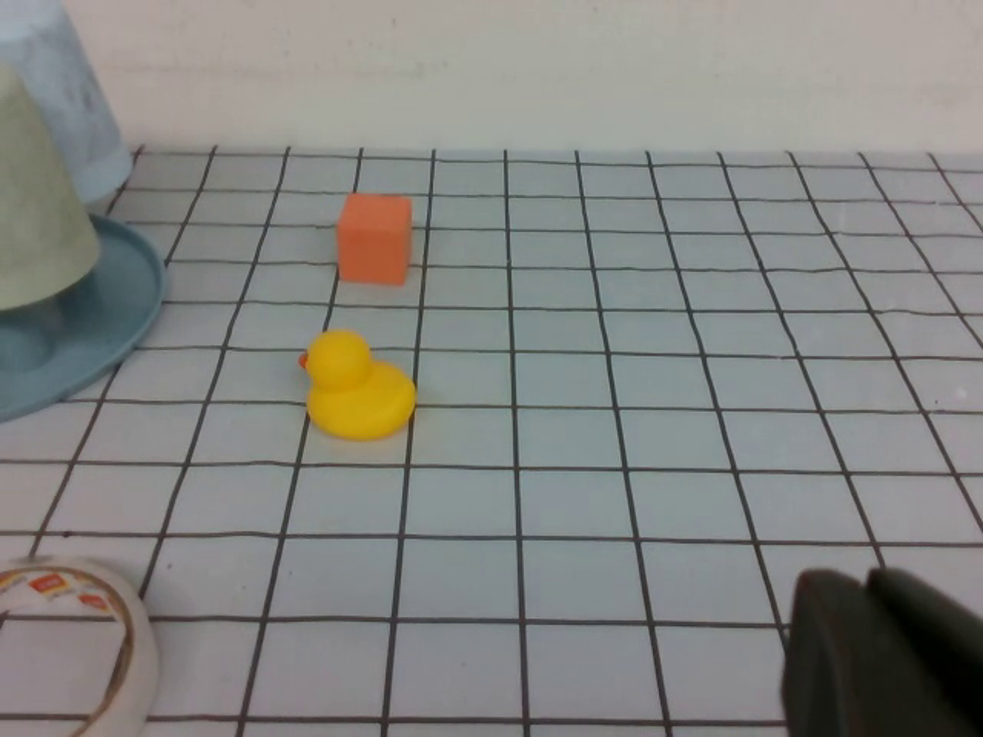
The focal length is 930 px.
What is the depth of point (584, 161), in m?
0.61
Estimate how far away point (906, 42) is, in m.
0.59
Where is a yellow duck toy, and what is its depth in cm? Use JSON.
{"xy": [360, 399], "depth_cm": 40.9}
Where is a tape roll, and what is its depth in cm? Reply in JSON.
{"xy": [33, 582], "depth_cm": 34.3}
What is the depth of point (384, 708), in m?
0.32
